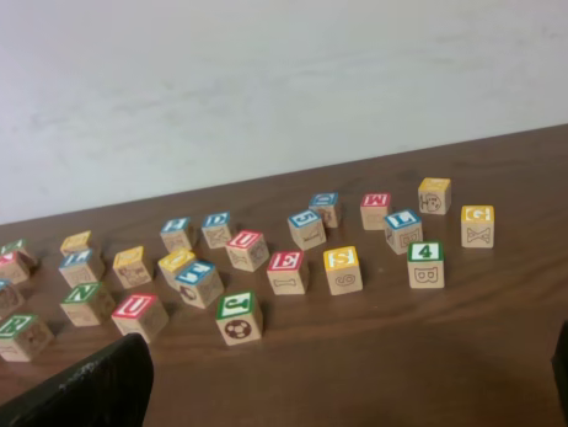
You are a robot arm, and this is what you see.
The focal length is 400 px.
**Question:** Would you disagree or agree that, from the camera's view, the red-faced cube @ (139, 314) is not on the gripper's left?
Options: agree | disagree
**Answer:** disagree

**Question:** In this photo, which edge of the red-faced cube @ (139, 314) faces toward the green-faced cube @ (21, 337): right or left?
Options: left | right
**Answer:** left

**Question:** If air were blown at the green-faced cube @ (21, 337) from the photo's middle outward, which way would the green-faced cube @ (21, 337) be pushed, right or left?
Options: left | right
**Answer:** left

